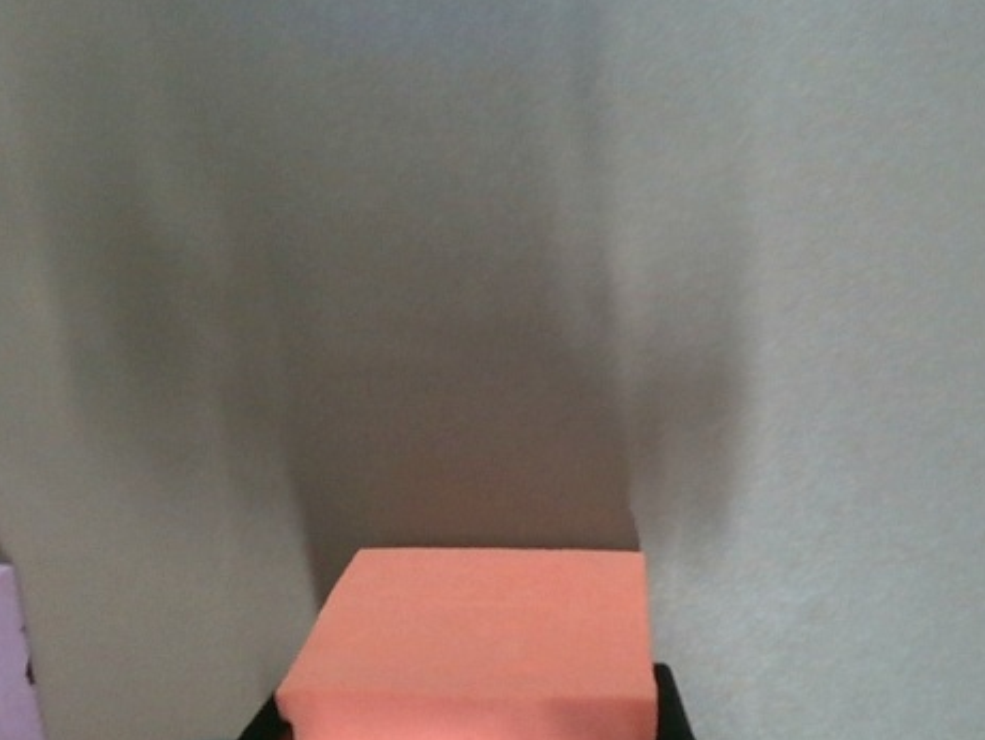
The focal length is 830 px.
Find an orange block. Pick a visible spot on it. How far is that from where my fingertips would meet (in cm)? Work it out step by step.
Where the fingertips would meet: pixel (482, 728), depth: about 16.4 cm
Orange block: pixel (468, 694), depth: about 12.2 cm
Forward = object depth - fingertip depth = 12.2 - 16.4 = -4.2 cm
Right of the fingertips: about 0.1 cm
Down from the fingertips: about -2.1 cm
Distance = sqrt(forward^2 + right^2 + down^2) = sqrt((-4.2)^2 + 0.1^2 + (-2.1)^2) = 4.7 cm
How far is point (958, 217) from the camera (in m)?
0.160
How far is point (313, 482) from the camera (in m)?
0.182
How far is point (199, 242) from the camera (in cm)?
17.4
